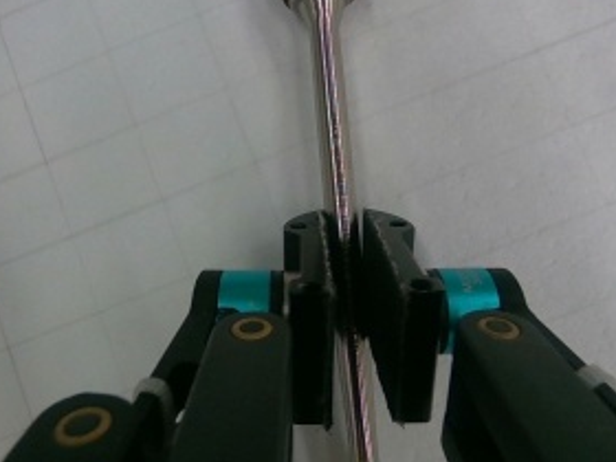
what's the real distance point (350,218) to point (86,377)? About 2.9 inches.
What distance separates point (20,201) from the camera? About 4.5 inches.
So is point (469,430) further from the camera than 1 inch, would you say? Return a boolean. True
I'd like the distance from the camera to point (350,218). About 3.7 inches.
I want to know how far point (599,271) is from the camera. About 4.3 inches.
